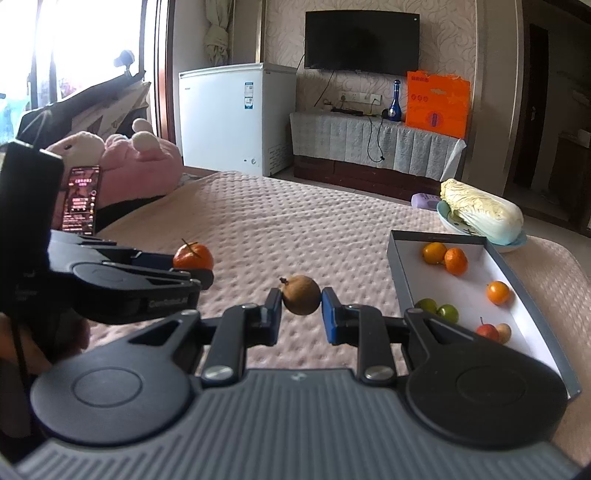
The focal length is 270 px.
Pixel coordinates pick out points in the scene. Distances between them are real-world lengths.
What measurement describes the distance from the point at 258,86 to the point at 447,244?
1.66 m

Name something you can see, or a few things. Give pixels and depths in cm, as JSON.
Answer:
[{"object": "grey box", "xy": [397, 273], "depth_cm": 32.9}, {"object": "small brown fruit", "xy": [301, 295], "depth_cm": 13.0}, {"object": "cabbage", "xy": [483, 211], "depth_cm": 42.1}]

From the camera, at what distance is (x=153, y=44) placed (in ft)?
5.59

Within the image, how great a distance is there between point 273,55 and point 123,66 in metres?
1.45

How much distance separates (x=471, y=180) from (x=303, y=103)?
5.042 ft

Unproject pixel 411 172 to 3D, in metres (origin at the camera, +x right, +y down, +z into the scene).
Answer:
(0.734, -0.360, 1.681)

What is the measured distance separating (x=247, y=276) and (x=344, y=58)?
2.06 m

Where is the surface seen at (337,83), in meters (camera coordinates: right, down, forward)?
(0.303, -1.172, 2.016)

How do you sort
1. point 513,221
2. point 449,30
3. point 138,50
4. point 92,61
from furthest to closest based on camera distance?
point 138,50, point 449,30, point 92,61, point 513,221

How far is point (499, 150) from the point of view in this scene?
1.63 meters

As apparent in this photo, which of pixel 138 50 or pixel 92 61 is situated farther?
pixel 138 50

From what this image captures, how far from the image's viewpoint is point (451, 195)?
0.50 metres

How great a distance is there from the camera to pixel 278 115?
1.93 m

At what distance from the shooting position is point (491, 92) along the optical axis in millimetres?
1480

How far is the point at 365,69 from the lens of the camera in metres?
1.81

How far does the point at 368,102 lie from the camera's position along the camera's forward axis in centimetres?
197.9

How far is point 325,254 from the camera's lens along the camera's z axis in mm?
405

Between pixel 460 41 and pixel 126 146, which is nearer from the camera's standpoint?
pixel 126 146
